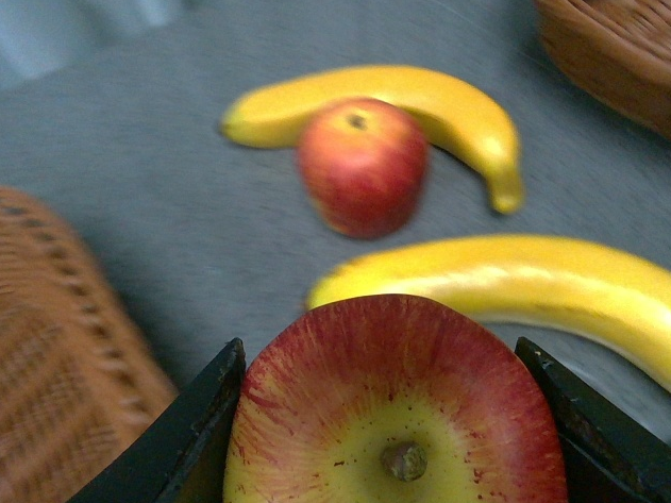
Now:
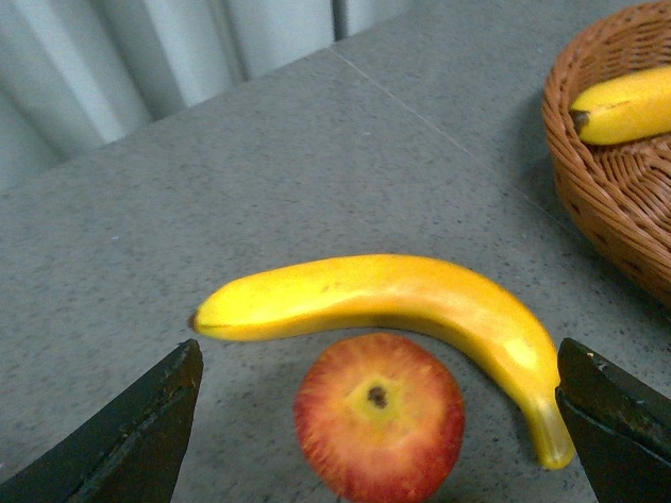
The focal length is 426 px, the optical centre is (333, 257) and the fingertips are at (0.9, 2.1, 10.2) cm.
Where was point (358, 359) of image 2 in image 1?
[345, 103]
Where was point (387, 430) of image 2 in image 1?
[362, 139]
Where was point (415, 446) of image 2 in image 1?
[383, 148]
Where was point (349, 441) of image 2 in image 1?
[334, 147]
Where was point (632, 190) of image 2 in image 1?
[622, 18]
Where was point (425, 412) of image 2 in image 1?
[394, 129]
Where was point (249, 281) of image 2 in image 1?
[266, 89]
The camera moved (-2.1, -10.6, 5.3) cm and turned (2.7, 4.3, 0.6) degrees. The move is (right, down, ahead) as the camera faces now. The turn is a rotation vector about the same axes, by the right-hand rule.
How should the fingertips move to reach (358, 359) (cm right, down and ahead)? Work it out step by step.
Same point in image 1: (345, 103)
Lens distortion: small
With the camera's turn undone = (345, 103) rotated by (-2.7, -4.3, -0.6) degrees = (312, 125)
Parallax in y = 125 − 359 = -234 px
Pixels from centre = 125 − 257 = -132 px
Depth = (focal length × move down − pixels from centre × move ahead) / parallax = (426 × (-10.6) − (-132) × 5.3) / (-234) = (-4515.6 − (-699.6)) / (-234) = -3816 / (-234) = 16.3 cm
Right of the camera = (x − centre x) × depth / focal length = (358 − 333) × 16.3 / 426 = 1.0 cm
Down from the camera = (y − centre y) × depth / focal length = (359 − 257) × 16.3 / 426 = 3.9 cm
From the fingertips = (right, down, depth) − fingertips = (1.0, 3.9, 16.3) − (0.9, 2.1, 10.2) = (0.1, 1.8, 6.1) cm
Would the fingertips close on that exact spot? no
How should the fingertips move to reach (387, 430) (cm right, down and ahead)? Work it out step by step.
Same point in image 1: (362, 139)
Lens distortion: small
With the camera's turn undone = (362, 139) rotated by (-2.7, -4.3, -0.6) degrees = (329, 160)
Parallax in y = 160 − 430 = -270 px
Pixels from centre = 160 − 257 = -97 px
Depth = (focal length × move down − pixels from centre × move ahead) / parallax = (426 × (-10.6) − (-97) × 5.3) / (-270) = (-4515.6 − (-514.1)) / (-270) = -4001.5 / (-270) = 14.8 cm
Right of the camera = (x − centre x) × depth / focal length = (387 − 333) × 14.8 / 426 = 1.9 cm
Down from the camera = (y − centre y) × depth / focal length = (430 − 257) × 14.8 / 426 = 6.0 cm
From the fingertips = (right, down, depth) − fingertips = (1.9, 6.0, 14.8) − (0.9, 2.1, 10.2) = (1.0, 3.9, 4.6) cm
Would the fingertips close on that exact spot? no
